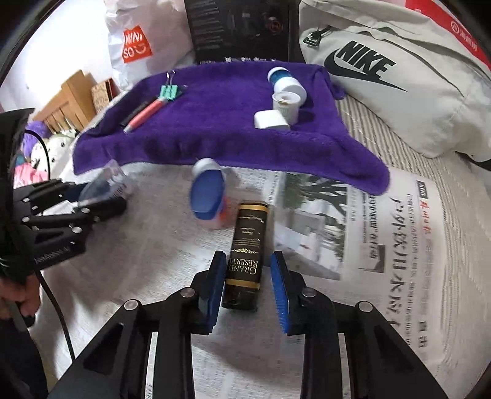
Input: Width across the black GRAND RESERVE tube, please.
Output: 21 mm
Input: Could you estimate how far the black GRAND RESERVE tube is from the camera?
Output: I'd say 115 mm.
